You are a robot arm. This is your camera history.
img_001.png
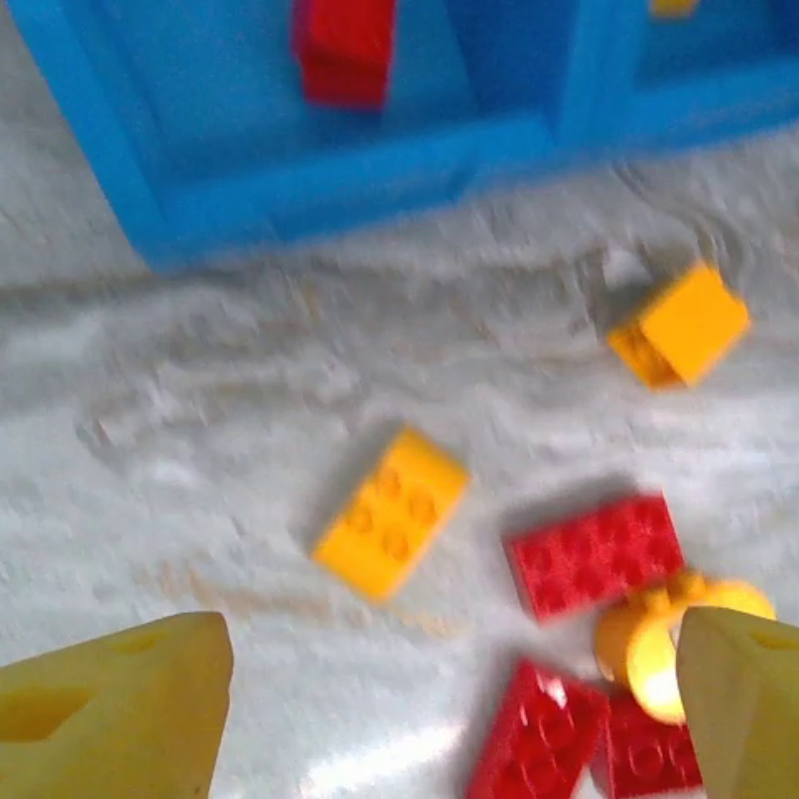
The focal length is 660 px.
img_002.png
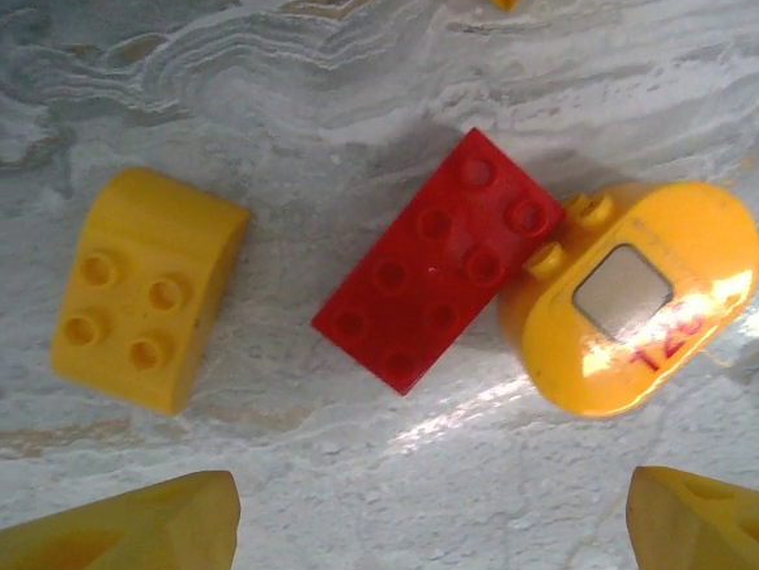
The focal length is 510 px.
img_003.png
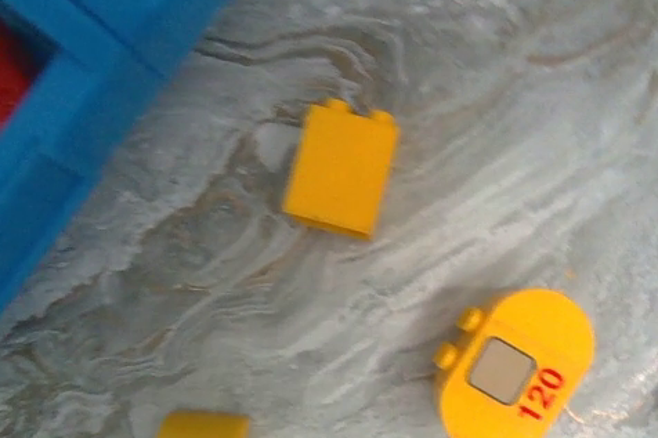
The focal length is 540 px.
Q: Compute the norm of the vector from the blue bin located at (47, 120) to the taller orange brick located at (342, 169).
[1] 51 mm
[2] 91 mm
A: [2]
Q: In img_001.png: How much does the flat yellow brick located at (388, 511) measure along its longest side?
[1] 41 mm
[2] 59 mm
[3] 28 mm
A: [2]
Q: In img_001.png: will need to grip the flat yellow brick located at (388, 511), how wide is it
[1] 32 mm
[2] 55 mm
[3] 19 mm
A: [1]
